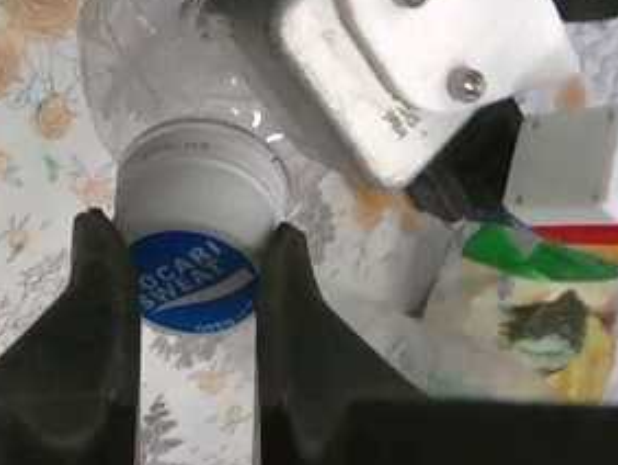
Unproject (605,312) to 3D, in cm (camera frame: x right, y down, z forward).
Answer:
(17.5, 4.6, 54.0)

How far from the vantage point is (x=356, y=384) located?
8.4cm

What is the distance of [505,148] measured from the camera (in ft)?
0.487

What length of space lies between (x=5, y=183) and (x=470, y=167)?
0.921 ft

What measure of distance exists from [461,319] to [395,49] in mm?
389

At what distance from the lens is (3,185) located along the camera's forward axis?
377 millimetres

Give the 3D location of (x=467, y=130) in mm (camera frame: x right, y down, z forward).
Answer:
(27, -18, 149)

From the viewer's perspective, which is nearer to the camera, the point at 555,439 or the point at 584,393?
the point at 555,439

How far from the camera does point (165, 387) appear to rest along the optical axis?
82mm

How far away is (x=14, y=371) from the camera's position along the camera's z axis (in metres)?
0.083

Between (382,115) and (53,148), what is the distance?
285 millimetres

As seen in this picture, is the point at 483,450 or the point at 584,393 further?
the point at 584,393

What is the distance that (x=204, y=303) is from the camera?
5.09 inches

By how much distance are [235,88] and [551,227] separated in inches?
2.29

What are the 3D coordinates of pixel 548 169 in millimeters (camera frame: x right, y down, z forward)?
(37, -10, 139)

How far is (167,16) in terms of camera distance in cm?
16.5

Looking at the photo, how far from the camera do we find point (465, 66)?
136 mm

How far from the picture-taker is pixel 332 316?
0.104m

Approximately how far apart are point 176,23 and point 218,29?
0.094ft

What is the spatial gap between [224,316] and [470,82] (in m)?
0.053
